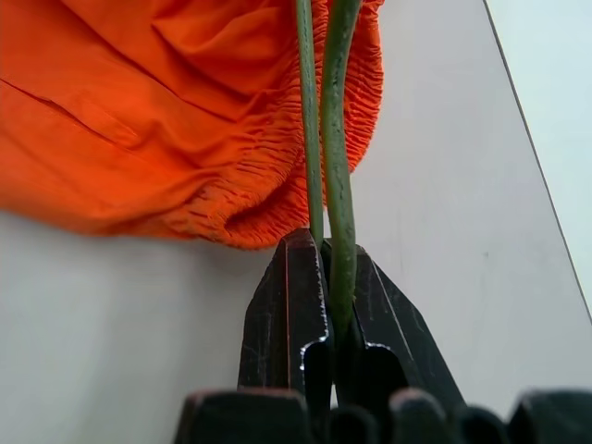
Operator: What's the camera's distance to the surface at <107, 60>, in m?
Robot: about 0.146 metres
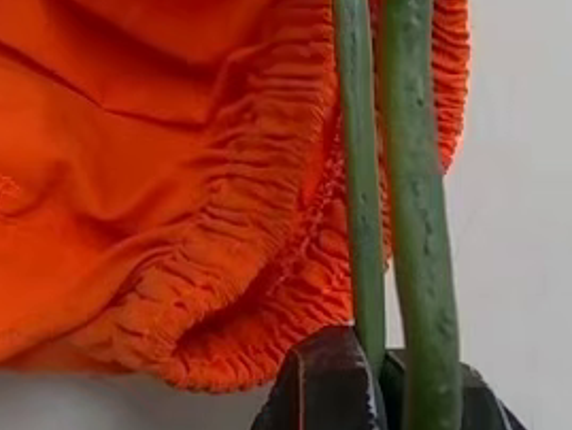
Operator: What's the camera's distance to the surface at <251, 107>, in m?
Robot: about 0.122 metres
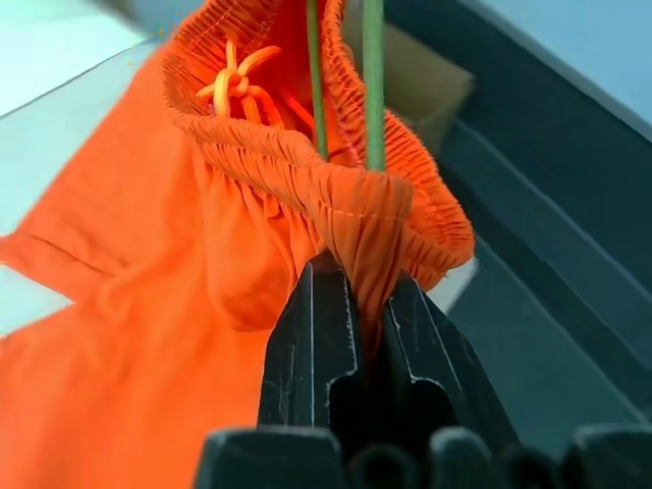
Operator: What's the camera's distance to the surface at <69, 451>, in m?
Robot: about 0.214 metres
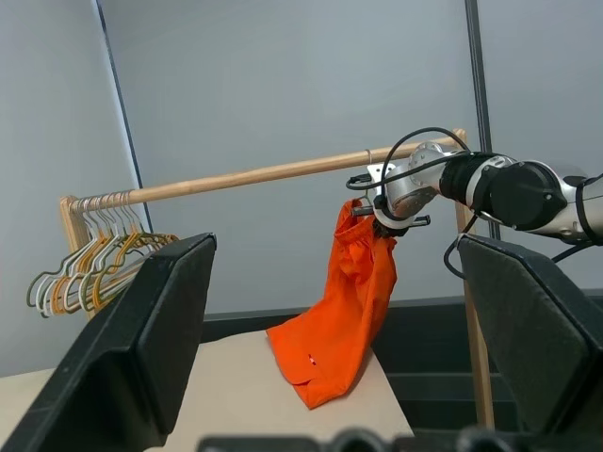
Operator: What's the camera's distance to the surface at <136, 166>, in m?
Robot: about 1.508 metres
